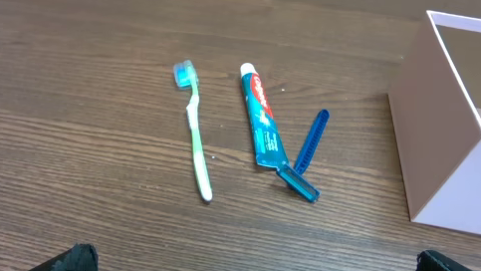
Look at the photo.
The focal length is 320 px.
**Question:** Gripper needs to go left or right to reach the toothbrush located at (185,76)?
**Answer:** Going by the photo, left.

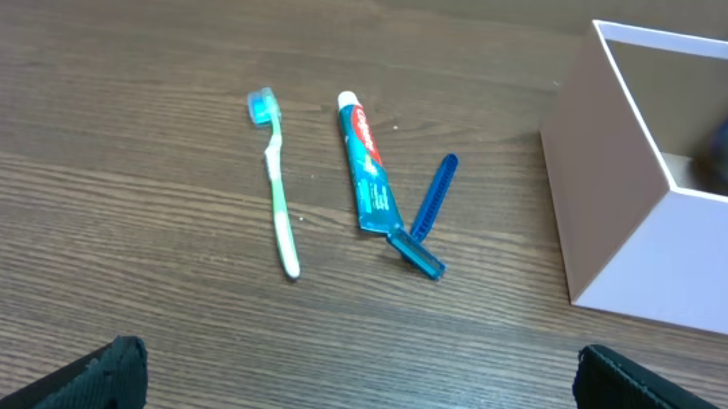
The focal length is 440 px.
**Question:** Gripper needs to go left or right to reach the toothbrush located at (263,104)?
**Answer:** Going by the photo, left.

